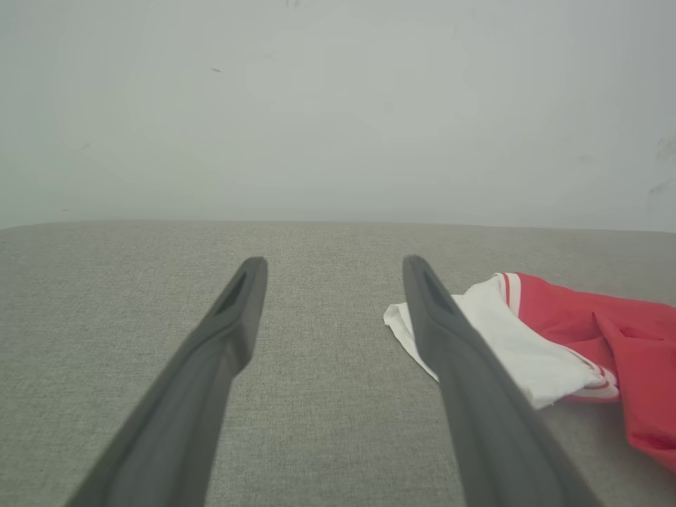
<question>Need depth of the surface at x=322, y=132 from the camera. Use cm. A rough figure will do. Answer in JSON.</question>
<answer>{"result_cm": 54}</answer>
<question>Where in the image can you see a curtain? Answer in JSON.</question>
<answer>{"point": null}</answer>
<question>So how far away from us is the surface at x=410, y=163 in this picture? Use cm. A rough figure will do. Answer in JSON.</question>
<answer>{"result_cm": 58}</answer>
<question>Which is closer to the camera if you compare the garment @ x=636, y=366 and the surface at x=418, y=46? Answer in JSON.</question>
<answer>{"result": "garment @ x=636, y=366"}</answer>
